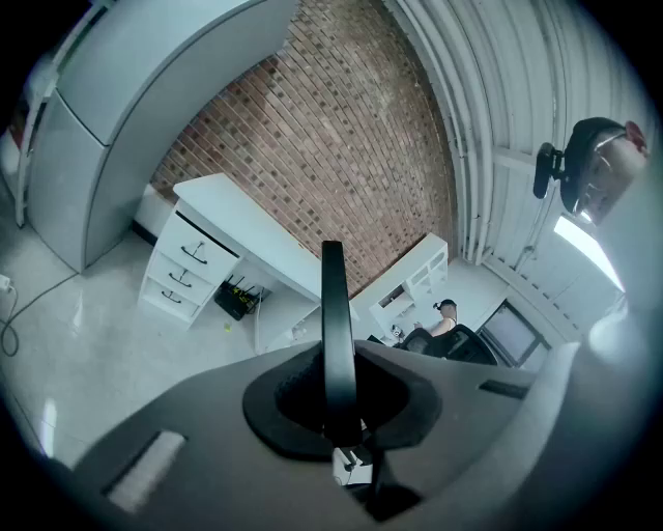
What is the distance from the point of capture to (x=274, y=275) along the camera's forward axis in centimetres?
66.3

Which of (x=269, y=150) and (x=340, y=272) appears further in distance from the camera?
(x=269, y=150)

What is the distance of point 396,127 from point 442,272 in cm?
191.3

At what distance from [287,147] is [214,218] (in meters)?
0.725

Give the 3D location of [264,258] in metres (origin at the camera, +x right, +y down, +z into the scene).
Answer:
(-0.268, -0.023, 0.576)

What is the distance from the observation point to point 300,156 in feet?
2.978

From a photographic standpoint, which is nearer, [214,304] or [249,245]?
[249,245]

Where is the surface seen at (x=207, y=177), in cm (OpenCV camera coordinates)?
(-59.3, -40.8, 56.2)

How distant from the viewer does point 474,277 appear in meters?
2.233

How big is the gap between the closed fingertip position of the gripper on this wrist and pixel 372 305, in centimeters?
169.5

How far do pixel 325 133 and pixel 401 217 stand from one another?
107.6 cm

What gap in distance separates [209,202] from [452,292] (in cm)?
319.1

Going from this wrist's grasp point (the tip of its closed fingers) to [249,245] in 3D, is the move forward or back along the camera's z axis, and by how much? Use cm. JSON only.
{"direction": "forward", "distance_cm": 42.6}

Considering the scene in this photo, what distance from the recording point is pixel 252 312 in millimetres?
1268

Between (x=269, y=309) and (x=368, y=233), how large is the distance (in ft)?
3.699

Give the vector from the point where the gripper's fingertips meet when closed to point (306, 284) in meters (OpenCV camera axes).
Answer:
(-0.144, 0.044, 0.639)

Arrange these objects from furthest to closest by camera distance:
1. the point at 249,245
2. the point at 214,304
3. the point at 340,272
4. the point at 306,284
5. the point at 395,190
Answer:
the point at 395,190 → the point at 214,304 → the point at 306,284 → the point at 249,245 → the point at 340,272

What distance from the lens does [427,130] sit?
105.0cm

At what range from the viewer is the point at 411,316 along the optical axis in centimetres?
237.6

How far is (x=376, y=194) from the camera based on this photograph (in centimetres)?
128.1

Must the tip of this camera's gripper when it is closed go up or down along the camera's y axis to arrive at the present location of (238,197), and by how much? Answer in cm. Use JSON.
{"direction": "up", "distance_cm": 43.0}

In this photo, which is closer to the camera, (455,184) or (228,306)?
(228,306)

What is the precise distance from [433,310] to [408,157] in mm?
2248

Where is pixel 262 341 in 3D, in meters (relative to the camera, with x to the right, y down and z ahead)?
(-0.521, 0.563, 1.019)

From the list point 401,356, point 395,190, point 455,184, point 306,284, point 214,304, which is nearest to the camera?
point 401,356

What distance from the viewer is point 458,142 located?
110.5 cm

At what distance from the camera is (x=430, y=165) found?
50.56 inches
